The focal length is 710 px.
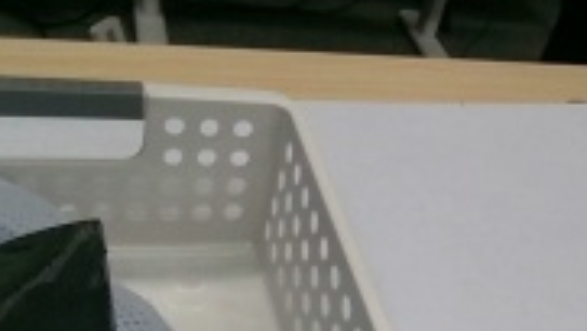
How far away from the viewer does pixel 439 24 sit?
1901 millimetres

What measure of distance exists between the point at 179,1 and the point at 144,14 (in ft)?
0.652

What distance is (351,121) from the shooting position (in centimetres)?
46.6

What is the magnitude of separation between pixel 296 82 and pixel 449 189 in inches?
5.40

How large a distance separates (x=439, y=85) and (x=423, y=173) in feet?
0.407

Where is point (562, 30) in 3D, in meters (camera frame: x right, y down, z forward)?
(0.643, -0.324, 1.645)

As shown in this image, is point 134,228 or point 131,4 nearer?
point 134,228

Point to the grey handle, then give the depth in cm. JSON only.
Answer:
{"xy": [37, 95], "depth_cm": 29.4}

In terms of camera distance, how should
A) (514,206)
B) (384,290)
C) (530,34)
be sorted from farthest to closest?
1. (530,34)
2. (514,206)
3. (384,290)

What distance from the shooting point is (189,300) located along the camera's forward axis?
32.8cm

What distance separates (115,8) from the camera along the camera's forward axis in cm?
187.4

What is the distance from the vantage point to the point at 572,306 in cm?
36.6

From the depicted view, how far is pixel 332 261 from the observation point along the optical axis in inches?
10.32

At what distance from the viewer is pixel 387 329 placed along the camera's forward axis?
0.224 metres

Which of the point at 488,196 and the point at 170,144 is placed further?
the point at 488,196

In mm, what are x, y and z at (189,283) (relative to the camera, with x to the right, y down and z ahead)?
(-47, 56, 336)

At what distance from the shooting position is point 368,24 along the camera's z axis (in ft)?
6.696

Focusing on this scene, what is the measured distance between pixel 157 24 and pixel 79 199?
1.486 metres
